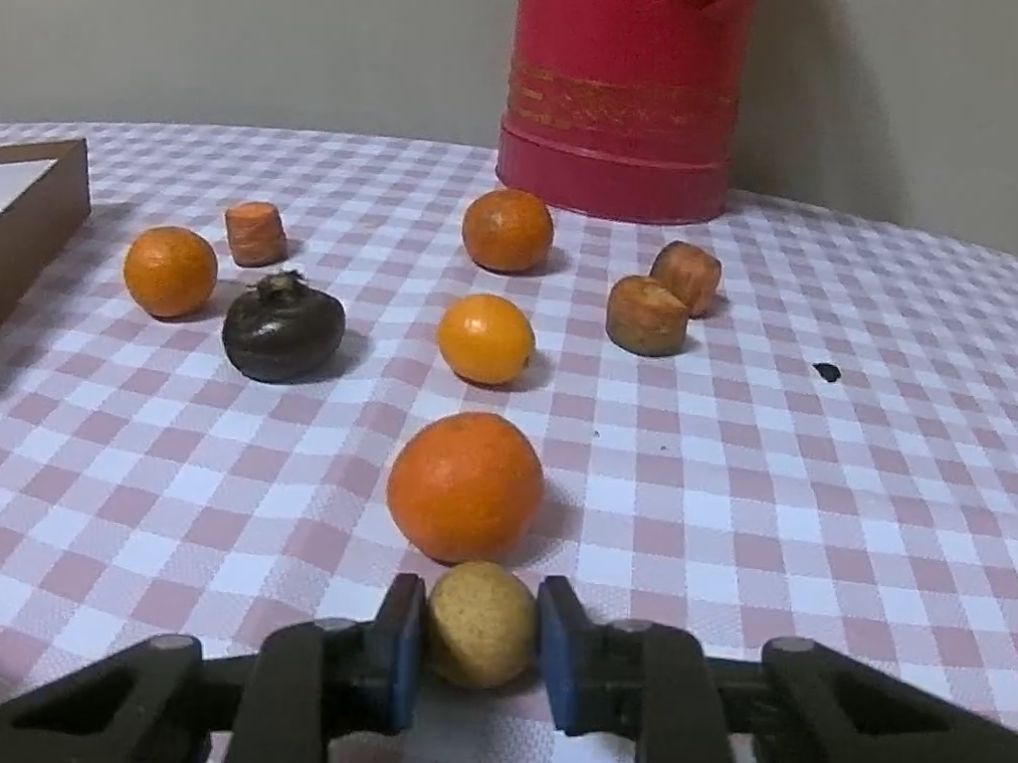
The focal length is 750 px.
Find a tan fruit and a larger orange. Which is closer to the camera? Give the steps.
Tan fruit: pixel (477, 623), depth ≈ 13.0 cm
Larger orange: pixel (465, 501), depth ≈ 17.7 cm
Comparison: 13.0 < 17.7
Answer: tan fruit
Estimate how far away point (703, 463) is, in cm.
23.7
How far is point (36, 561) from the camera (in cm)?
17.5
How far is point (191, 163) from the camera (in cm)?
47.1
